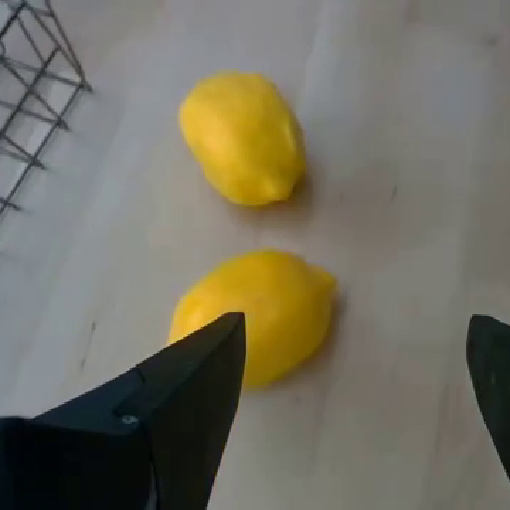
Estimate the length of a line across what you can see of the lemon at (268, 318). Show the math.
Actual span ~ 5.2 cm
Edge pixels: (201, 280), (318, 347)
Span in pixels = sqrt((318 - 201)**2 + (347 - 280)**2) = 135 px
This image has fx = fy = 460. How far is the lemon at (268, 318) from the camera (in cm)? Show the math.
Depth = focal length * actual span / span in pixels = 460 * 5.2 / 135 = 17.7 cm
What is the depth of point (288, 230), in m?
0.218
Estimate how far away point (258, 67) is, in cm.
24.5
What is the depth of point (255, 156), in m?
0.195
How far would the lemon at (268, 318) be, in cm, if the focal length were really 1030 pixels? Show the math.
Depth = focal length * actual span / span in pixels = 1030 * 5.2 / 135 = 39.7 cm
